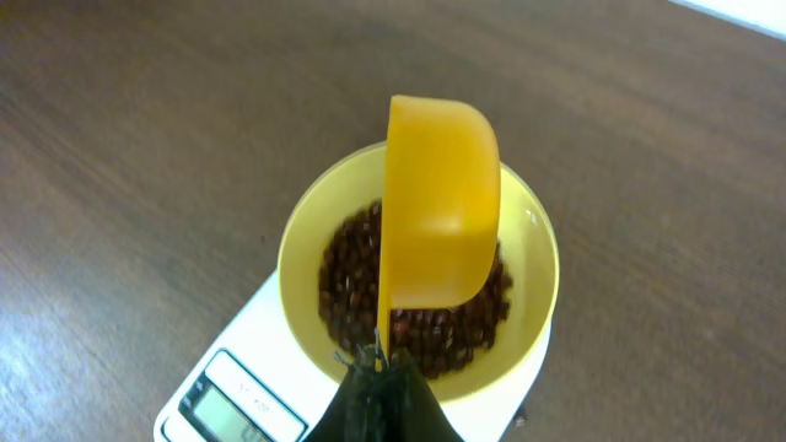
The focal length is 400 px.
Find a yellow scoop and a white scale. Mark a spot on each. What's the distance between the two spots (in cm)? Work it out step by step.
Yellow scoop: at (440, 200), depth ~ 10.8 cm
White scale: at (254, 393), depth ~ 21.5 cm
Offset in the image plane ~ 13.2 cm
Depth offset = 21.5 - 10.8 = 10.7 cm
Straight-line distance = sqrt(offset in the image plane**2 + depth offset**2) = sqrt(13.2**2 + 10.7**2) = 17.0 cm
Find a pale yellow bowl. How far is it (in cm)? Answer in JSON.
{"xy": [348, 186], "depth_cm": 20.1}
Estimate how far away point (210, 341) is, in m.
0.250
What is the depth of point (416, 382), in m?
0.073
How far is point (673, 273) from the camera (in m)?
0.242
